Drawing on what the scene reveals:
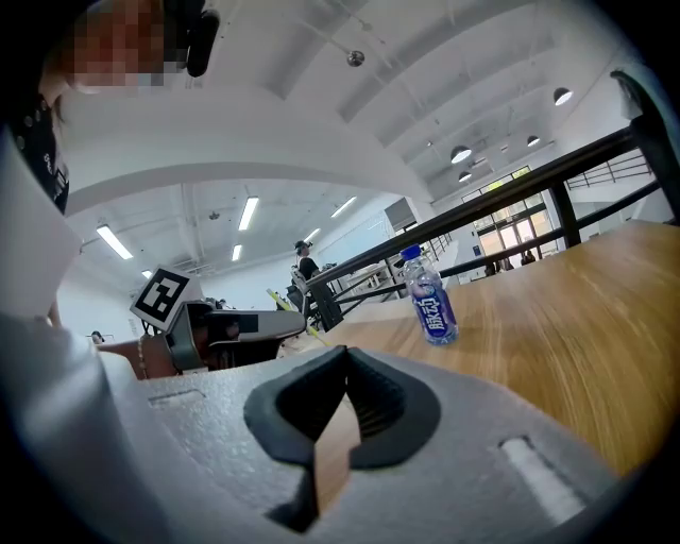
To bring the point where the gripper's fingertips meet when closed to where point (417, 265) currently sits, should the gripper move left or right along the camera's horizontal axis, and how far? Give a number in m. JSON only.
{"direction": "right", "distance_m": 0.147}

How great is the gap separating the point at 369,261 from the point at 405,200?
4.712 m

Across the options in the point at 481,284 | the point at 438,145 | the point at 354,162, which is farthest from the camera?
the point at 438,145

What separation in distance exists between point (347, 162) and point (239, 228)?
283.5cm

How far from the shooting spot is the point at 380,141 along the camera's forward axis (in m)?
3.489

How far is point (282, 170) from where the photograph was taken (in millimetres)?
1508

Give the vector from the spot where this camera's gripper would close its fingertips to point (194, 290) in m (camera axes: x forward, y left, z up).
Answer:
(0.025, 0.146, 0.030)

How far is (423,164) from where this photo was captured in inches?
170.24

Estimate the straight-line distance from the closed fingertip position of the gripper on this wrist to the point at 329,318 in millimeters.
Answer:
1309

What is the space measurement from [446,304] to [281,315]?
0.283 meters

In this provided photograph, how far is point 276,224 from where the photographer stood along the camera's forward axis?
4957 millimetres

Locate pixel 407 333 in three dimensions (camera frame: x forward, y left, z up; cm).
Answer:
(39.2, -17.2, -17.0)

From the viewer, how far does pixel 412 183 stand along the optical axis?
4.141 metres

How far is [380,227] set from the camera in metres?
5.023

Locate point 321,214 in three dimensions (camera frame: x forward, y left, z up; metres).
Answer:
(5.316, 0.722, 1.874)

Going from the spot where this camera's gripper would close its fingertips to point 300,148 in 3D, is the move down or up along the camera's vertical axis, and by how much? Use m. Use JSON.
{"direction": "up", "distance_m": 1.511}

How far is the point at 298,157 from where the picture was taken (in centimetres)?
158.9

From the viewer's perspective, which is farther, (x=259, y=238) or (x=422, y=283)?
(x=259, y=238)

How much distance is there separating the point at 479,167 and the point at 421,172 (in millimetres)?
2078

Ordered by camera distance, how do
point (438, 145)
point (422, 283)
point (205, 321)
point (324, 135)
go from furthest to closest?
point (438, 145) → point (324, 135) → point (422, 283) → point (205, 321)

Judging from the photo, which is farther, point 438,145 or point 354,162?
point 438,145

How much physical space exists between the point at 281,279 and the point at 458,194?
7.256m

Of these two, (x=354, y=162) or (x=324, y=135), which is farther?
(x=354, y=162)

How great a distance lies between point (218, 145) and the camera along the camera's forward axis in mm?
1024

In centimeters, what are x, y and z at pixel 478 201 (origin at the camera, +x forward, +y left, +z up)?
(45.6, -49.5, 24.6)

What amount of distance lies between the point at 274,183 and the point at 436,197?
216.03 inches

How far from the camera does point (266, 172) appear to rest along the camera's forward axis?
56.51 inches
